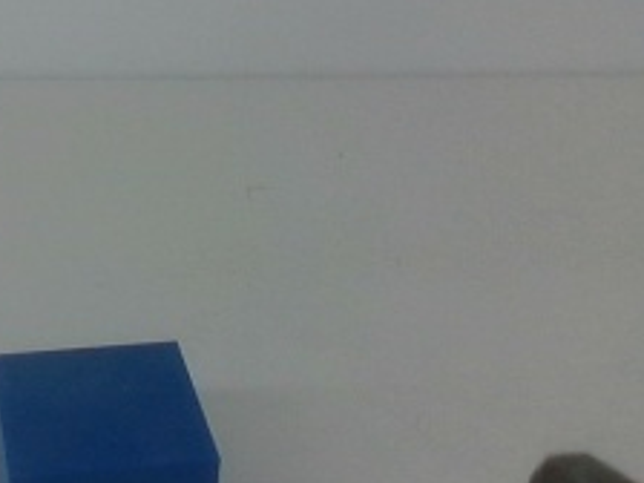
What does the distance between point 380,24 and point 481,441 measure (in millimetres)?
286

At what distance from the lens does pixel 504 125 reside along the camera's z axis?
62.5 centimetres

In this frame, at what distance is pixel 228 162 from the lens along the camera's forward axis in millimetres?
569

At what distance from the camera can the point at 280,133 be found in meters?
0.60

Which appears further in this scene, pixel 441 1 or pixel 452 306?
pixel 441 1

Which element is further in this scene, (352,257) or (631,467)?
(352,257)

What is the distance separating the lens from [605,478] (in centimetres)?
11.5

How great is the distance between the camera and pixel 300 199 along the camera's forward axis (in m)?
0.55

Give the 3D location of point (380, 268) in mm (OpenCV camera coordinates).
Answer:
(22, 10, 501)

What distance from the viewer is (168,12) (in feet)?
2.04

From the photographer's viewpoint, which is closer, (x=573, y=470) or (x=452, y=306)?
(x=573, y=470)

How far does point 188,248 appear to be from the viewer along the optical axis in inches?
19.74

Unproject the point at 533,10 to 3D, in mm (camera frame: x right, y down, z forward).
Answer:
(100, -112, 656)

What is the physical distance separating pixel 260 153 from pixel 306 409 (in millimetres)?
187

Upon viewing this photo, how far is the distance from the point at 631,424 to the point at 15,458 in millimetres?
209

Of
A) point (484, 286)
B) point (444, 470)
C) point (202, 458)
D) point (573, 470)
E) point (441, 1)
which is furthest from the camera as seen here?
point (441, 1)

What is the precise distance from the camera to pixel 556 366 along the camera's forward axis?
45.3cm

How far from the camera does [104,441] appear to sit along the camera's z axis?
0.31 metres

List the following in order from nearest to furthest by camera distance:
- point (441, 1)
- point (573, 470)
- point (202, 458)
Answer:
point (573, 470) → point (202, 458) → point (441, 1)

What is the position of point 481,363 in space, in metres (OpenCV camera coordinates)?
(0.052, 0.041, 0.451)

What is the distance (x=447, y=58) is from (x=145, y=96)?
0.493ft

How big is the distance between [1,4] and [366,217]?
208 mm
